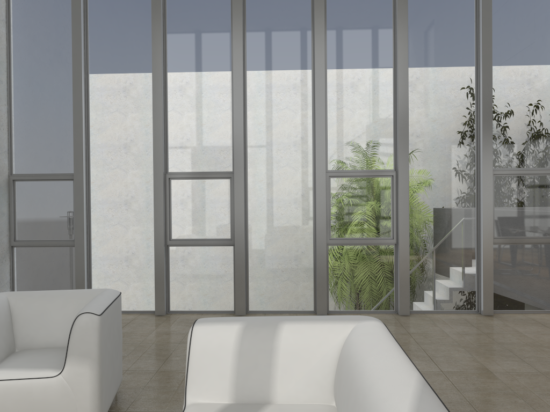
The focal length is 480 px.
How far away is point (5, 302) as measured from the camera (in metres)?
2.97

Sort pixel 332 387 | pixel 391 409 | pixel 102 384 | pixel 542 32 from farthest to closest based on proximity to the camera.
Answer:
1. pixel 542 32
2. pixel 102 384
3. pixel 332 387
4. pixel 391 409

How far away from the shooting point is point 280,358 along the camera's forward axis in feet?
7.20

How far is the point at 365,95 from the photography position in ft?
17.7

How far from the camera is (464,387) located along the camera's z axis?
10.7 feet

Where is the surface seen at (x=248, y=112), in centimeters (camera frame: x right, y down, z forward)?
(-30, -107, 544)

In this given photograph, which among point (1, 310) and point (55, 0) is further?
point (55, 0)

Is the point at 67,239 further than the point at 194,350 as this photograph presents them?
Yes

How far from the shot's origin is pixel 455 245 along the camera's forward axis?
17.6 ft

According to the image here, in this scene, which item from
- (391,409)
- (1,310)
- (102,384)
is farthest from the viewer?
(1,310)

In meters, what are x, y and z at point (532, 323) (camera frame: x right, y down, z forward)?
(2.64, 1.21, 4.89)

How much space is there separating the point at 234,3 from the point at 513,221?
3.96 metres

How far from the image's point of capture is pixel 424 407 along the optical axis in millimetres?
1313

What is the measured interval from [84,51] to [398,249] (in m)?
4.21

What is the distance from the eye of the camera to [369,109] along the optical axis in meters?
5.39

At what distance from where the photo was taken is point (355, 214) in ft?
17.7

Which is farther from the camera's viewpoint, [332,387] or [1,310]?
[1,310]

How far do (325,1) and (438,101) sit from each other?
5.55 ft

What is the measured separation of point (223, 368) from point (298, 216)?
3.34 m

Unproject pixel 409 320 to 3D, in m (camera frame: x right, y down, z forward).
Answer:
(1.42, 1.22, 5.06)

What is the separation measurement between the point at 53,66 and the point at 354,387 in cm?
529

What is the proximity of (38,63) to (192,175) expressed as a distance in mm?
2227

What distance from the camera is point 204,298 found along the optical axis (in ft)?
18.0
